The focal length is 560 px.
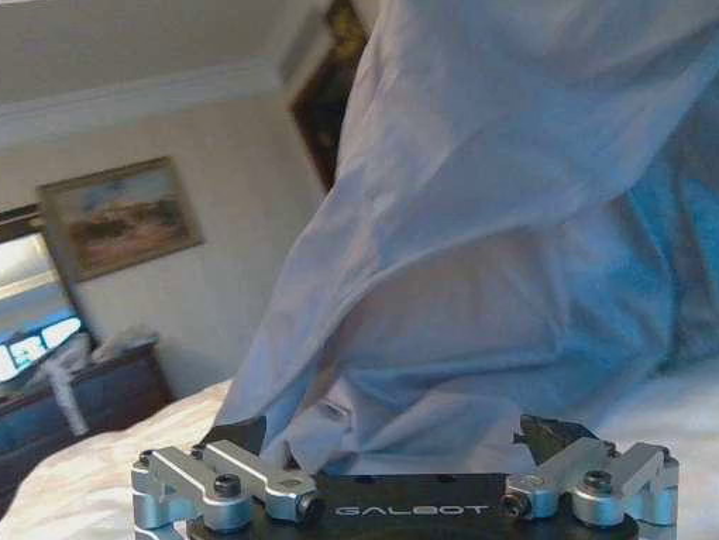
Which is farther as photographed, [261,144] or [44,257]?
[261,144]

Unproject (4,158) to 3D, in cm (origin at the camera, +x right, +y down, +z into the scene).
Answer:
(-207.7, -65.1, 328.5)

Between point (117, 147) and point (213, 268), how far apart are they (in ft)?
3.178

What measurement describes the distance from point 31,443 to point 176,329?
107.6 cm

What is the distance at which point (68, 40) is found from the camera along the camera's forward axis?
2.972 meters

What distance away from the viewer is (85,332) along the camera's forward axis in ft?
10.703

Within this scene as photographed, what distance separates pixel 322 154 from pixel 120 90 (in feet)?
4.521

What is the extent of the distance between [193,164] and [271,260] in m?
0.821

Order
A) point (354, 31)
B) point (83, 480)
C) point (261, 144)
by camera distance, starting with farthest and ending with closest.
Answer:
point (261, 144)
point (354, 31)
point (83, 480)

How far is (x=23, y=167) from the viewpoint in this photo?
10.879 ft

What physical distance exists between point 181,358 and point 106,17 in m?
1.951

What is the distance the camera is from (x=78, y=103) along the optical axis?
352.7 cm

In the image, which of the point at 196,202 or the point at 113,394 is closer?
the point at 113,394

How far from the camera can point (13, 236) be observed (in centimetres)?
318.2

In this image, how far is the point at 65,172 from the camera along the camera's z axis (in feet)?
11.195

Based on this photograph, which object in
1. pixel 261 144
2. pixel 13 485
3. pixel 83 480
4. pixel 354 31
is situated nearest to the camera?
pixel 83 480

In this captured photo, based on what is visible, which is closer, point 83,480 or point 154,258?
point 83,480

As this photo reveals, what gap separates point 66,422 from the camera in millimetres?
2712

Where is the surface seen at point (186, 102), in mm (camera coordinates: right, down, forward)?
(-1174, -1140, 3842)

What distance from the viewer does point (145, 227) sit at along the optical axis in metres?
3.549

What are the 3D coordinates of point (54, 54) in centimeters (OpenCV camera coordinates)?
(-164.1, -115.9, 304.2)

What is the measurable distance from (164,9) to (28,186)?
4.288 feet

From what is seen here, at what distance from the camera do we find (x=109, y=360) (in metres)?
2.877
